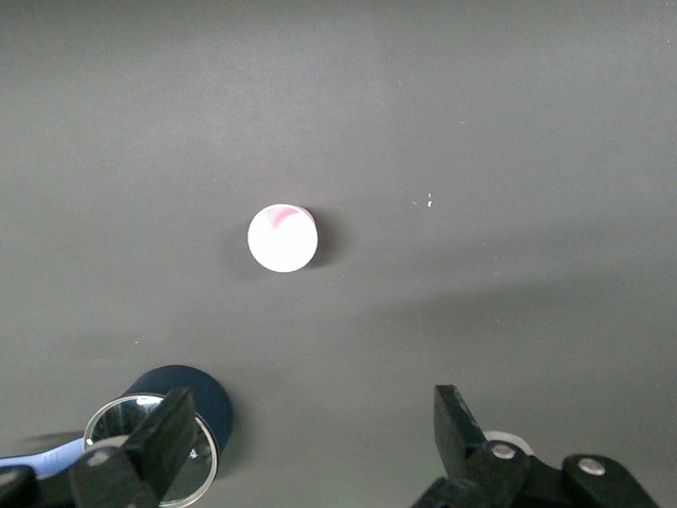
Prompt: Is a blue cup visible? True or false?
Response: true

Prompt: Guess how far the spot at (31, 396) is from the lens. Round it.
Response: ~59 centimeters

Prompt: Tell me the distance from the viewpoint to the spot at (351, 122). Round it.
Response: ~49 centimeters

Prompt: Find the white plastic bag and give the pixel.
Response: not in the image

